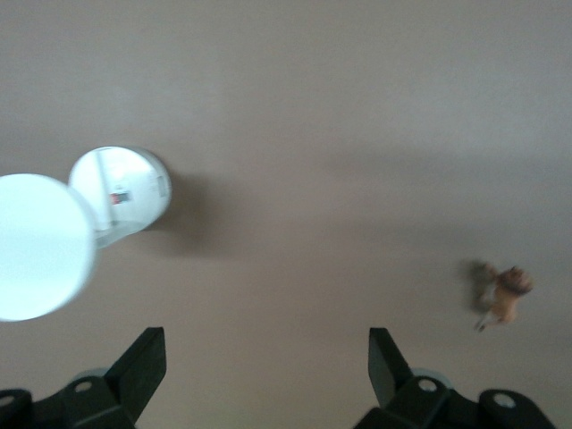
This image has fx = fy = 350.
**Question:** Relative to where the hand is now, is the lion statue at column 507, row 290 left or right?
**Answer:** I'm going with right.

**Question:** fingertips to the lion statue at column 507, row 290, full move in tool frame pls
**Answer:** It's 0.315 m right, 0.066 m down and 0.311 m forward in the gripper's frame.

